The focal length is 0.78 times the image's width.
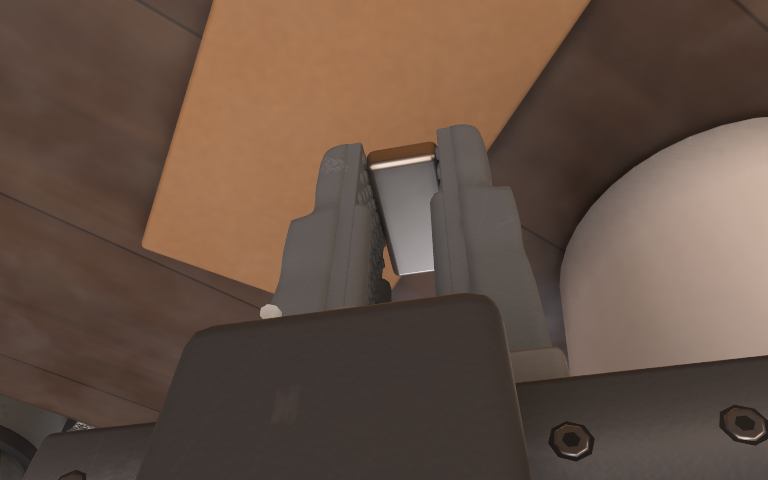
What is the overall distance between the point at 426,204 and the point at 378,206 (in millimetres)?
12

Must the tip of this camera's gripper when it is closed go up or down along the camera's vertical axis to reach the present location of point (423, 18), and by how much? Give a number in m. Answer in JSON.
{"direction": "up", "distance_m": 0.064}

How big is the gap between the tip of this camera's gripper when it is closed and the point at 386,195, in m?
0.010

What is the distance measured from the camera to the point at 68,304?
0.322m

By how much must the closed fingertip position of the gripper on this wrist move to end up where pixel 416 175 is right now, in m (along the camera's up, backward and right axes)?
(0.000, 0.010, 0.002)

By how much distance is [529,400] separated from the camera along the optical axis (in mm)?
71

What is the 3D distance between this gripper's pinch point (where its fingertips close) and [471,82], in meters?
0.089

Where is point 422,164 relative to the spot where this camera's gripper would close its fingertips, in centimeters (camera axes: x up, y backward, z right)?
(0.3, 1.2, 0.3)

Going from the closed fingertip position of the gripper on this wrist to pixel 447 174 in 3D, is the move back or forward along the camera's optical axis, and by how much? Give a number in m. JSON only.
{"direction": "back", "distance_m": 0.027}

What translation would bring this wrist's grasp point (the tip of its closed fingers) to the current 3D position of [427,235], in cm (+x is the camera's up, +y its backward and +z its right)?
(-1.4, -0.1, 0.5)

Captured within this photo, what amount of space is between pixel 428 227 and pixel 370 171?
22 mm

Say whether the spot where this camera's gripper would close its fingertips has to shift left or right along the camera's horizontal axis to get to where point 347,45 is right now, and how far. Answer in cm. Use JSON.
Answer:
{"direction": "left", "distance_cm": 2.0}

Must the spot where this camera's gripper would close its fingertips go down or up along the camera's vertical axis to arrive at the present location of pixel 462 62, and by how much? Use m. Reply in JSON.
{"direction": "up", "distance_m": 0.051}

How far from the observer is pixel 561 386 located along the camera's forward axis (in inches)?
2.81

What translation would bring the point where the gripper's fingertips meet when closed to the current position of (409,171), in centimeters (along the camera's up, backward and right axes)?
(0.1, 1.1, 0.0)

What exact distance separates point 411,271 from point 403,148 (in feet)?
0.119

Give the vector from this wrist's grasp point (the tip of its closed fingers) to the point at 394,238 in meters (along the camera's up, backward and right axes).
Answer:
(-0.015, -0.002, -0.004)

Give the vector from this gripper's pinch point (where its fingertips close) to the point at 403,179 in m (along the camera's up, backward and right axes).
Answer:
(-0.001, 0.009, -0.002)

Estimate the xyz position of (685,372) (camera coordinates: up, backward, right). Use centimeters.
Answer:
(-1.5, -6.9, 3.5)

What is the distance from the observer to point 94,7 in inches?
8.77
